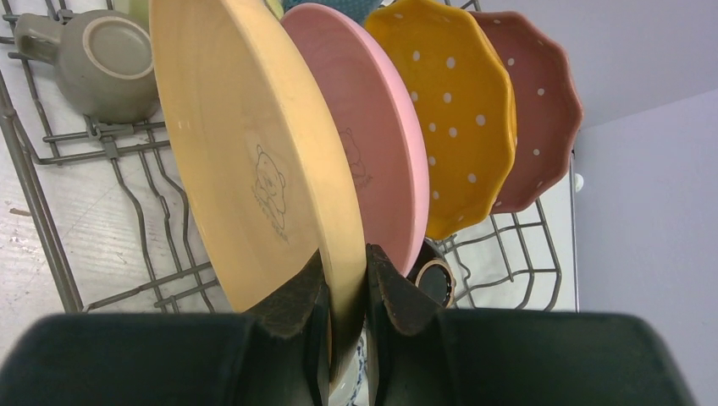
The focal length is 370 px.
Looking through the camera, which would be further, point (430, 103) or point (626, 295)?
point (626, 295)

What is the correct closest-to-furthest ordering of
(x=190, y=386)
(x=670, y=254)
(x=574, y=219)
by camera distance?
(x=190, y=386)
(x=670, y=254)
(x=574, y=219)

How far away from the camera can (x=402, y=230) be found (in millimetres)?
203

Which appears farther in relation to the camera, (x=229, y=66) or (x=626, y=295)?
(x=626, y=295)

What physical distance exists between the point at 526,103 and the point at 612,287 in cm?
48.3

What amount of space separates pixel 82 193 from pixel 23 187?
0.03m

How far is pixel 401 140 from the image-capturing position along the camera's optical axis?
0.603ft

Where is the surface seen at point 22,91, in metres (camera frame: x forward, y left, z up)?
(0.245, 0.225, 0.075)

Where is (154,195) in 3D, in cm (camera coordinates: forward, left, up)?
(28.1, 15.5, 0.5)

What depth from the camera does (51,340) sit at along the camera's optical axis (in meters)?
0.03

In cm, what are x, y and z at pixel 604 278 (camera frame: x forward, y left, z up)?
(64.5, -44.1, -13.5)

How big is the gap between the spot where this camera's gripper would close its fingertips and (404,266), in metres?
0.06

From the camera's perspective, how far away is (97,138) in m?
0.26

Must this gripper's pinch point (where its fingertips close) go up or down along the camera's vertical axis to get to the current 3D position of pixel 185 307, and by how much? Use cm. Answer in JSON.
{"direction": "down", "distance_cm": 6.2}

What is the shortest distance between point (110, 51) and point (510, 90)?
0.813ft

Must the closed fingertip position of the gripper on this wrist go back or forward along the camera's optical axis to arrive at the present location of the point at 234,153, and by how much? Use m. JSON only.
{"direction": "forward", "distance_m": 0.060}

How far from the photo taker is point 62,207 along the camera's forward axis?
0.25 meters

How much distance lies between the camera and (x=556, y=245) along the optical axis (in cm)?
60.3

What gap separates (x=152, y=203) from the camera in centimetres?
27.9

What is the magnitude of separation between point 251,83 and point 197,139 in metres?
0.09

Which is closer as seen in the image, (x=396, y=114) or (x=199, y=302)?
(x=396, y=114)

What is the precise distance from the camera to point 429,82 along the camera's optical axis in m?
0.29

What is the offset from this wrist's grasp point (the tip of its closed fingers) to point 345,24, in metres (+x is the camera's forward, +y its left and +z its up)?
(0.044, 0.003, 0.112)

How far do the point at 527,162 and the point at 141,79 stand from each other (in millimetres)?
317

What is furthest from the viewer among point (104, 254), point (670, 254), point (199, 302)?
point (670, 254)

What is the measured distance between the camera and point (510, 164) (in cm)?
23.8

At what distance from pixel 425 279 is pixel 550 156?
0.15m
